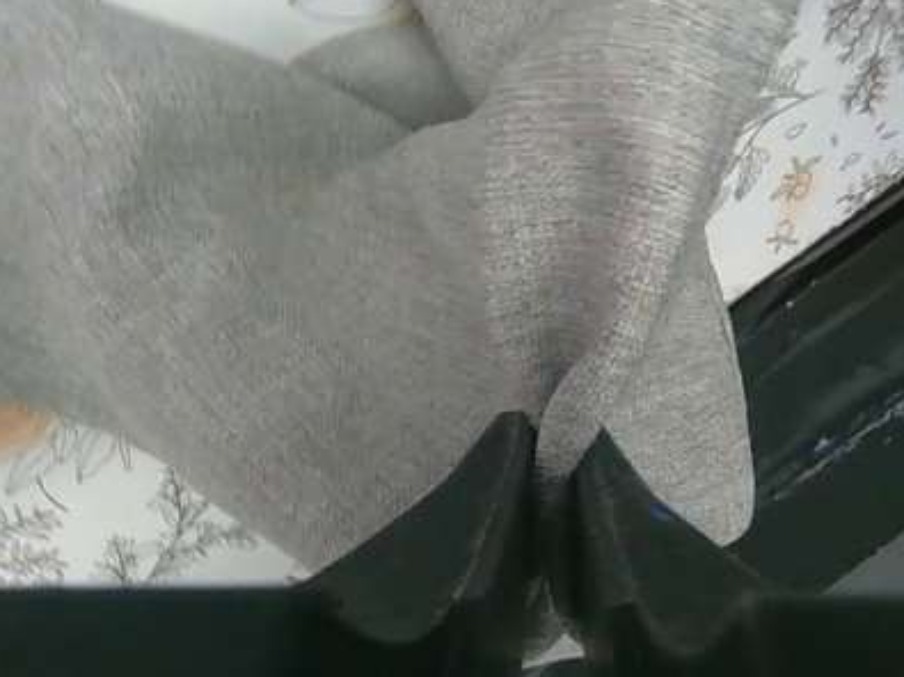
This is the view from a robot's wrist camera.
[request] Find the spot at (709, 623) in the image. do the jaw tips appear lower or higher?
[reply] Higher
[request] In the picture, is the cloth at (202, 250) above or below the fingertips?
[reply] Above
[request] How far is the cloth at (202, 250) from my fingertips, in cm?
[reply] Around 10 cm
